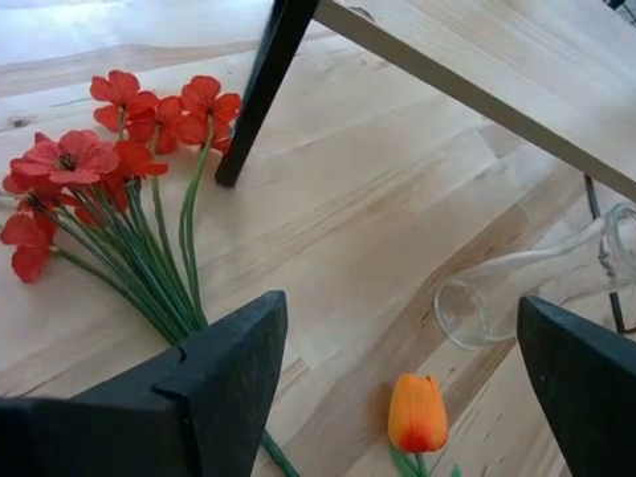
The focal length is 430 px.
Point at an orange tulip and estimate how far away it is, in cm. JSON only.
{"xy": [418, 428], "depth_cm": 24.6}
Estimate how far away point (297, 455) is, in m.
0.24
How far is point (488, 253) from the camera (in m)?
0.38
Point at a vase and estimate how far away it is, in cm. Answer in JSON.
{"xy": [610, 257], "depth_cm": 23.8}
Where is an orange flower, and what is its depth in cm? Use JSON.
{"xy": [115, 90], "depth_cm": 24.7}
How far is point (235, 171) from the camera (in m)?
0.27
